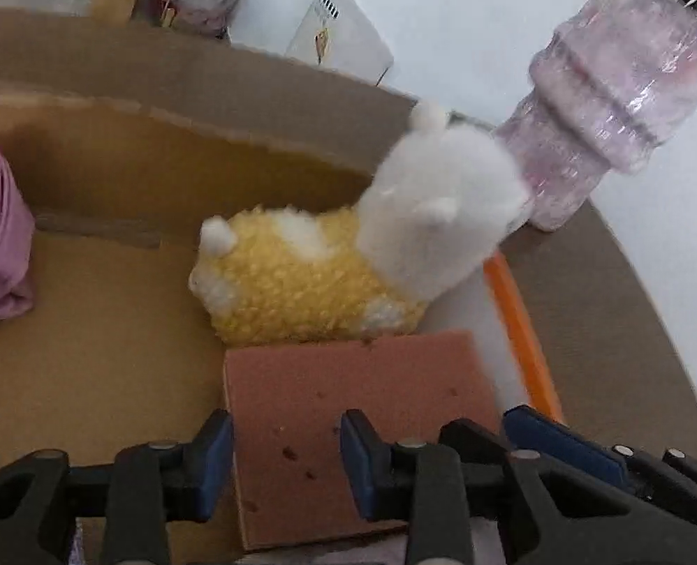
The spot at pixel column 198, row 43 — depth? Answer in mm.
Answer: 340 mm
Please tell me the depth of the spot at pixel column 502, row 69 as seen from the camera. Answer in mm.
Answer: 750 mm
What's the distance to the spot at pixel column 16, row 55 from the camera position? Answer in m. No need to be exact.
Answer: 0.24 m
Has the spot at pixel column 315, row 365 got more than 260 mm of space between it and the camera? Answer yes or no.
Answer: no
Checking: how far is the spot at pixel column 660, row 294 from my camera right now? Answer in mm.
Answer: 535 mm
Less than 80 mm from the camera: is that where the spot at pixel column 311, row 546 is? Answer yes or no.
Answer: no
